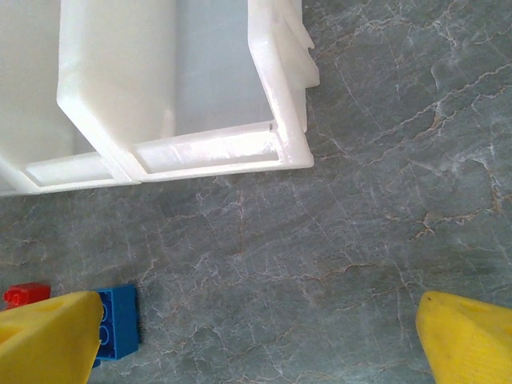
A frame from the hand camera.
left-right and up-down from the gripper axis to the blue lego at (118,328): 100 millimeters to the left / 111 millimeters down
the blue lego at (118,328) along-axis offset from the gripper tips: 85 millimeters
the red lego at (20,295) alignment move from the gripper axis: 211 millimeters to the left / 131 millimeters down
